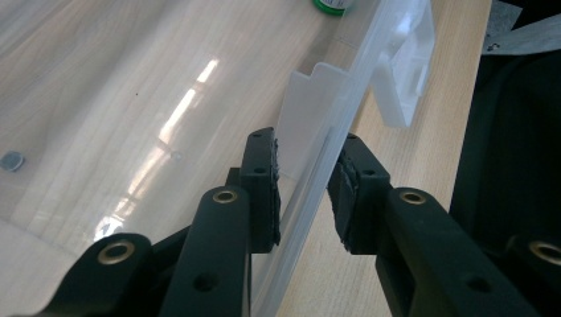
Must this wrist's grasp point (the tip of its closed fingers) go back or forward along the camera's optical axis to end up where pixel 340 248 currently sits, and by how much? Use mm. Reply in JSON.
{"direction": "forward", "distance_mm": 61}

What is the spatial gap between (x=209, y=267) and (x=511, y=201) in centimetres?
20.4

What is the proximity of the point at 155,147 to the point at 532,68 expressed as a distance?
300 millimetres

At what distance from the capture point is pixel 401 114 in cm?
12.4

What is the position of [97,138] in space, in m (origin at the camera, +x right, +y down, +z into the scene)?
(-0.112, -0.013, 0.174)

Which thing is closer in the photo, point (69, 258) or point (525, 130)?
point (69, 258)

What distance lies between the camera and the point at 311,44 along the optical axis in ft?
0.73

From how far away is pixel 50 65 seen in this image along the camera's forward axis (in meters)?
0.19

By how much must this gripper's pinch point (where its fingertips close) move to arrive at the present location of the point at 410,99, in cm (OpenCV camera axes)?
(5.9, -2.4, 3.2)

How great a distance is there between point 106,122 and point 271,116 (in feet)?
0.34

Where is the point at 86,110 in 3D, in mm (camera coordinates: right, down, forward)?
(-122, -31, 180)

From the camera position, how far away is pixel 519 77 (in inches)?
9.19

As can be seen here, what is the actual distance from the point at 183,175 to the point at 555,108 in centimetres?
25.0

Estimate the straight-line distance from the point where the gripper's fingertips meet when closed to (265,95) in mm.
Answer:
101

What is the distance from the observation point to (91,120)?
0.18m

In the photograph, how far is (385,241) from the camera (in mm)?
75

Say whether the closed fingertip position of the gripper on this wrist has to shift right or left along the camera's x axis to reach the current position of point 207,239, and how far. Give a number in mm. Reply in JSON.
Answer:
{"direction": "left", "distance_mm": 20}

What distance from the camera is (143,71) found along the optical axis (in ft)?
0.64

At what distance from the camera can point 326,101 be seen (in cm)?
8.7

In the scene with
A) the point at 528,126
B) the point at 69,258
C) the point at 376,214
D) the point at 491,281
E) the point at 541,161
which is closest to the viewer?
the point at 491,281

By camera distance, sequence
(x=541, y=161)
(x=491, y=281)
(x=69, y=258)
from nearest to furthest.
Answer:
(x=491, y=281)
(x=69, y=258)
(x=541, y=161)

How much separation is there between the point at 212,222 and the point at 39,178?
0.515 ft

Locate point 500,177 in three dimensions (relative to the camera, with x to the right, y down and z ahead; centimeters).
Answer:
(14.9, 1.3, 19.2)

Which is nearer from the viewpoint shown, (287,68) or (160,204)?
(160,204)

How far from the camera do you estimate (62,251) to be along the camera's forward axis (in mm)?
150

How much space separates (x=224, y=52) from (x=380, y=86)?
0.14 metres

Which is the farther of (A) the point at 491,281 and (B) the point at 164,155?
(B) the point at 164,155
